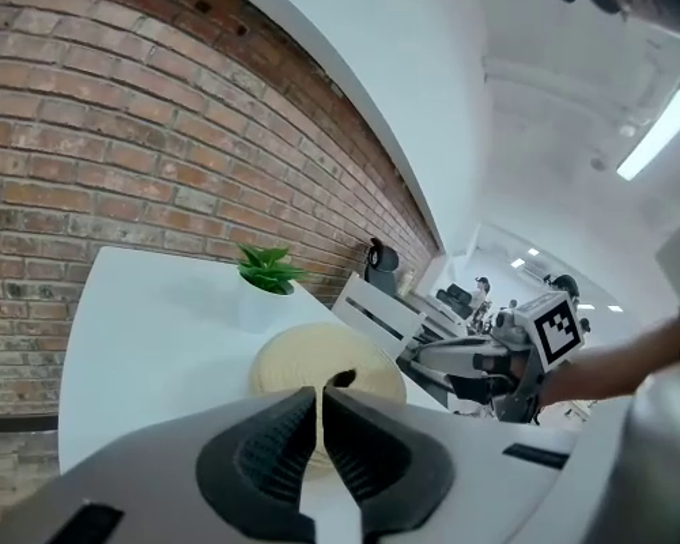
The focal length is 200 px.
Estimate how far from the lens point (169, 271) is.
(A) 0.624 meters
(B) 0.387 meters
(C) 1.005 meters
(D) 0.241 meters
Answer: B
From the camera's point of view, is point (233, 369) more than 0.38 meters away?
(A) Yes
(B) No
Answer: B
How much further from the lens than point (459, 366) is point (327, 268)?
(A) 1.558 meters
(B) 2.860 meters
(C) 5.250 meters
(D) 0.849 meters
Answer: D
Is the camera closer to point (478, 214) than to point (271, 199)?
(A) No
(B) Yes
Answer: A
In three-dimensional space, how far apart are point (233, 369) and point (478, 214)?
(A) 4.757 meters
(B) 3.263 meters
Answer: B
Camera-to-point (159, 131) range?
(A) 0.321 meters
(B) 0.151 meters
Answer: A
